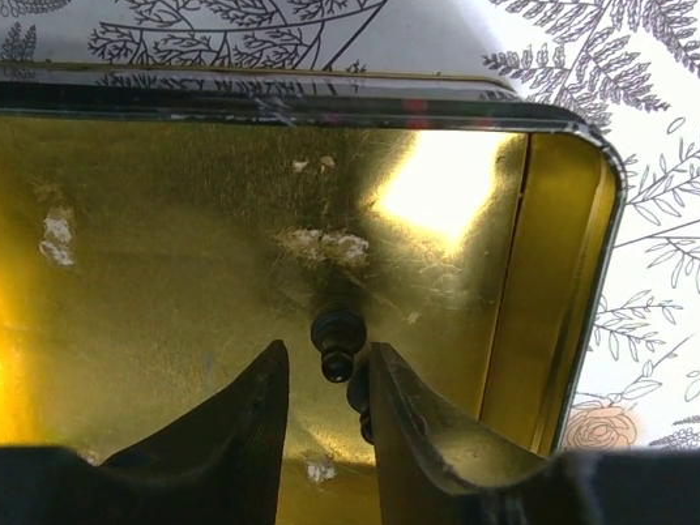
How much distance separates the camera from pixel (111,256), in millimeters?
153 mm
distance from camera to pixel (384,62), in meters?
0.139 m
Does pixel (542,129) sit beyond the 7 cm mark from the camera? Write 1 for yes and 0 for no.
1
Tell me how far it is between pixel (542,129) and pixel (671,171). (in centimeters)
8.0 cm
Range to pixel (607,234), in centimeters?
9.9 cm
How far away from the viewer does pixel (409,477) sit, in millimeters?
72 mm
